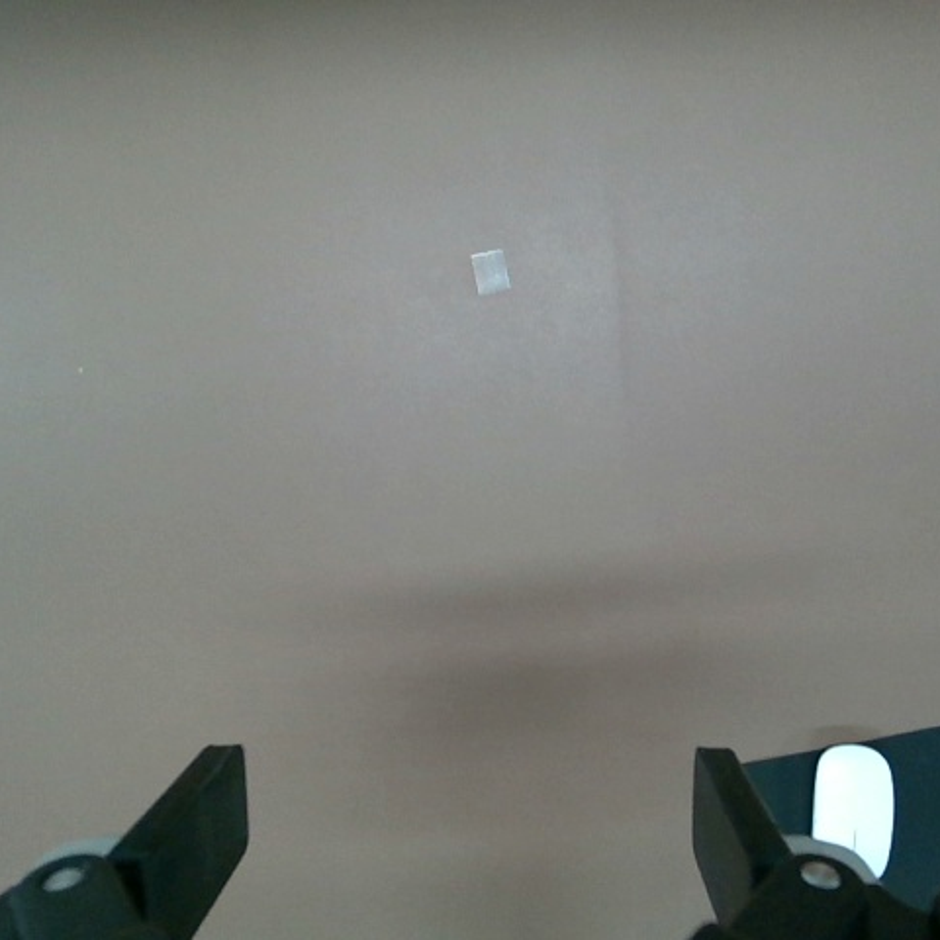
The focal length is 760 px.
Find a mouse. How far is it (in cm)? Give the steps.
Position in the image: (848, 796)
Edges: (814, 808), (894, 813)
Apparent size = √((894 − 814)² + (813 − 808)²) = 80 px
Real size ≈ 6.0 cm
Distance from the camera = focal length × real size ÷ apparent size = 760 × 6.0 ÷ 80 = 57.0 cm
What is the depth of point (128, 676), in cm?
60.5
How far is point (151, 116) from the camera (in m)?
0.560
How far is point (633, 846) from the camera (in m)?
0.597
